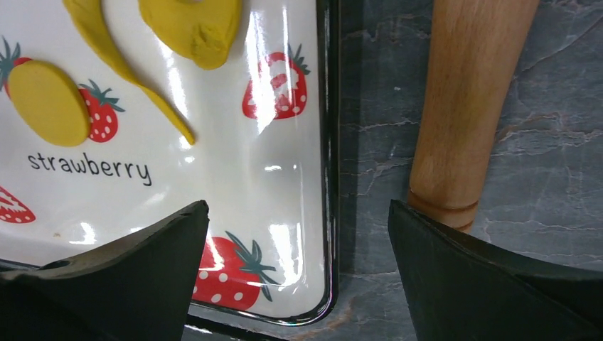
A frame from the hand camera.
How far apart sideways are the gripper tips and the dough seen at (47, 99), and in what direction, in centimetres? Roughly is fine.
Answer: left 15 cm
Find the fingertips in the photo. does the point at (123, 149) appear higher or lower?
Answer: higher
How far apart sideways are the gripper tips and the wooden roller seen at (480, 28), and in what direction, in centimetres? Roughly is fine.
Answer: right 5 cm
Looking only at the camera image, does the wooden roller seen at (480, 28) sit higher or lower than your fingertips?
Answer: higher
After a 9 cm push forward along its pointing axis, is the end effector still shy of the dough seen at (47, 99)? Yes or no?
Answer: no
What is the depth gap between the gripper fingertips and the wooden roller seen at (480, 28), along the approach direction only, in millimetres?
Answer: 8 mm
